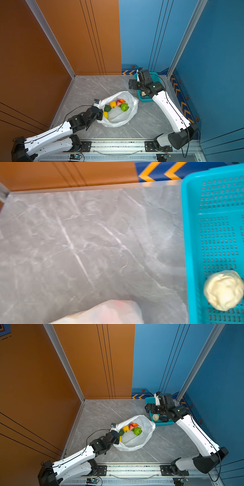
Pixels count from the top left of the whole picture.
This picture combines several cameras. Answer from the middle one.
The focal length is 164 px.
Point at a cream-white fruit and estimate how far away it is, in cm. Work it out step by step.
Pixel: (224, 289)
Edges: (206, 298), (242, 281)
Span in the image = √((242 - 206)² + (298 - 281)²) = 40 px
Actual span ≈ 7.5 cm
Depth = focal length × actual span / span in the image = 164 × 7.5 / 40 = 30.8 cm
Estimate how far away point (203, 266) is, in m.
0.394
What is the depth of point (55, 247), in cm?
54.1
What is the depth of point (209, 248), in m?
0.406
